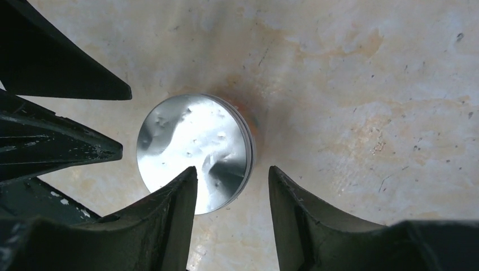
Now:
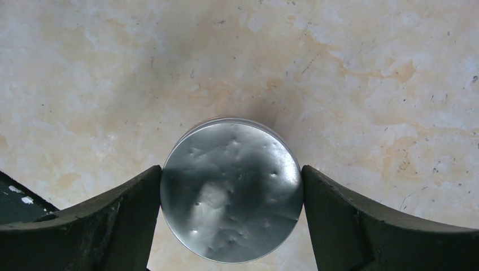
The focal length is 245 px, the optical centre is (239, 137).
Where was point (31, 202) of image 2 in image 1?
[67, 203]
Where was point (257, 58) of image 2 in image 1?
[214, 58]
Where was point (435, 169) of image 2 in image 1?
[416, 147]
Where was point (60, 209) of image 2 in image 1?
[87, 207]
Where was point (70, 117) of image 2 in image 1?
hidden
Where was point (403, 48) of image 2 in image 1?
[365, 17]
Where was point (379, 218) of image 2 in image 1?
on the gripper
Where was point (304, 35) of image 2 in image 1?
[255, 25]
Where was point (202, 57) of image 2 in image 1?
[166, 65]
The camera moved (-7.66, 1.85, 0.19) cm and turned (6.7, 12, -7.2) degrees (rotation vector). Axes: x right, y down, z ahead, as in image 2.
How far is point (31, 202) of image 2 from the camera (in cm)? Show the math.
Match in image 1: (67, 203)
Lens distortion: small
Corrected for the turn = (67, 203) rotated by (-6.7, -12, 7.2) degrees = (-46, 221)
Parallax in x = -46 − 31 = -77 px
Pixels from centre = -46 − 239 = -285 px
Depth = (focal length × move right − pixels from centre × move ahead) / parallax = (245 × (-7.66) − (-285) × 0.19) / (-77) = (-1876.7 − (-54.15)) / (-77) = -1822.55 / (-77) = 23.7 cm
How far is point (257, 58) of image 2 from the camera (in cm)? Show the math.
Match in image 1: (214, 58)
Lens distortion: small
Corrected for the turn = (214, 58) rotated by (-6.7, -12, 7.2) degrees = (171, 80)
Parallax in x = 171 − 257 = -86 px
Pixels from centre = 171 − 239 = -68 px
Depth = (focal length × move right − pixels from centre × move ahead) / parallax = (245 × (-7.66) − (-68) × 0.19) / (-86) = (-1876.7 − (-12.92)) / (-86) = -1863.78 / (-86) = 21.7 cm
